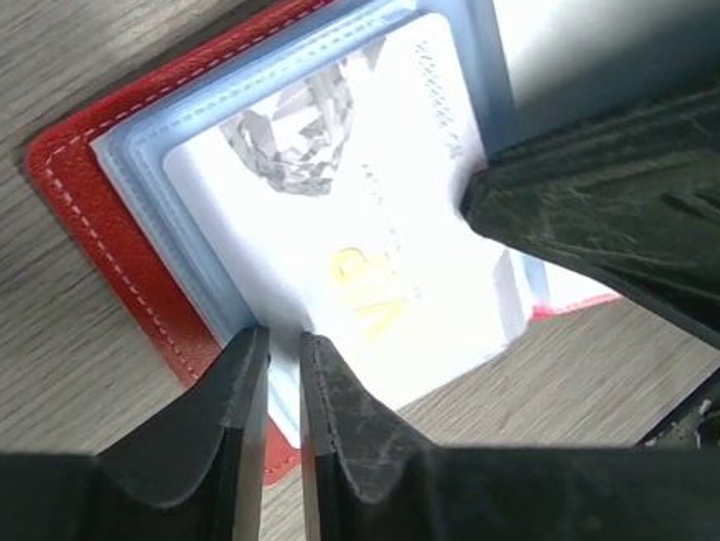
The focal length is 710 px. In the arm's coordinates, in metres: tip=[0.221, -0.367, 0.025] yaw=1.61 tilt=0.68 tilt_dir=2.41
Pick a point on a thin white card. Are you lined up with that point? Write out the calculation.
Thin white card: at (343, 248)
Spot straight below the gripper: (275, 344)
Gap right in the picture ≈ 0.014 m
Gap up in the picture ≈ 0.020 m
Picture right, in the arm's axes = (cos(yaw), sin(yaw)) = (cos(1.61), sin(1.61)) = (-0.039, 0.999)
Picture up, in the arm's axes = (-sin(yaw), cos(yaw)) = (-0.999, -0.039)
Move = gap right × picture right + gap up × picture up = 0.014 × (-0.039, 0.999) + 0.020 × (-0.999, -0.039) = (-0.021, 0.013) m
New position = tip + move = (0.221, -0.367) + (-0.021, 0.013) = (0.200, -0.354) m
Distance to move = √((-0.021)² + 0.013²) = 0.025 m
Lined up (within 0.02 m)? 0.025 ≥ 0.02, so no
